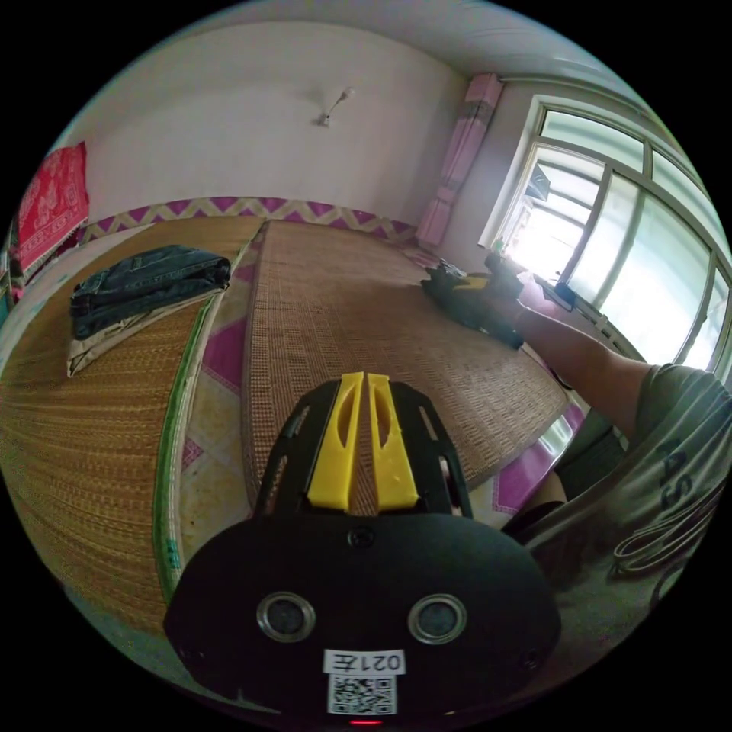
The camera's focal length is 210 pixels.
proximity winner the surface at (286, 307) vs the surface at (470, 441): surface at (470, 441)
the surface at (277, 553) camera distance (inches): 1.6
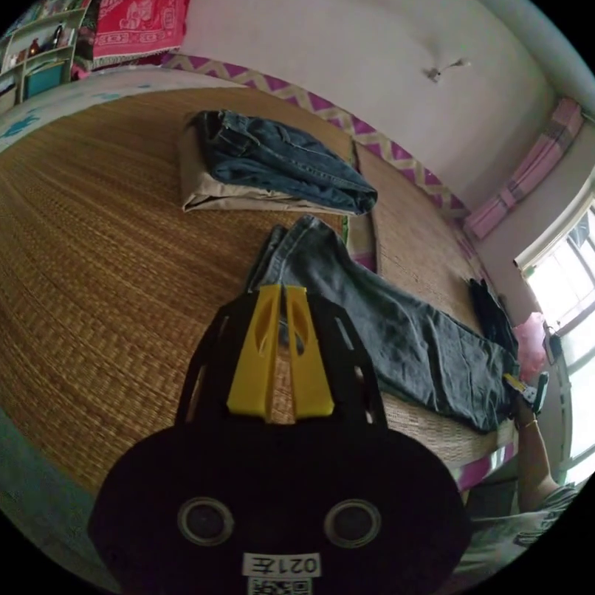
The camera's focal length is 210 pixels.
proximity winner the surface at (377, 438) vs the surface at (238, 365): surface at (377, 438)
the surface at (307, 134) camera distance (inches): 17.9
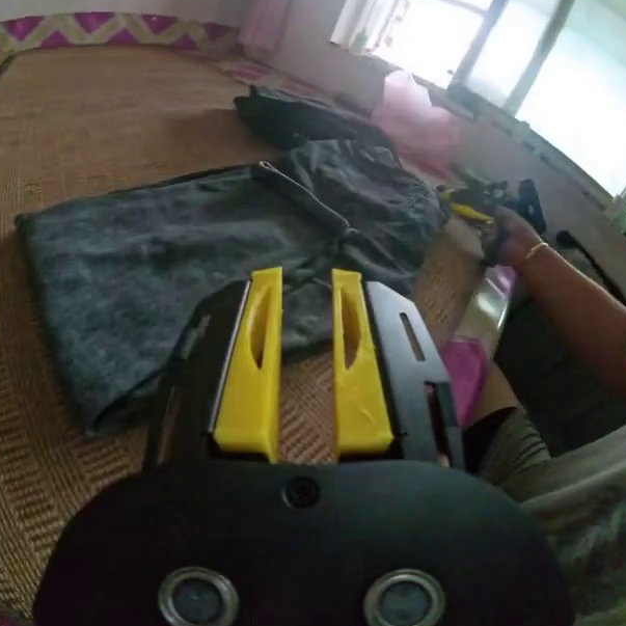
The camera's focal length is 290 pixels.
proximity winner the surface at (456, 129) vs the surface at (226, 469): surface at (226, 469)
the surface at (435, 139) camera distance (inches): 33.5
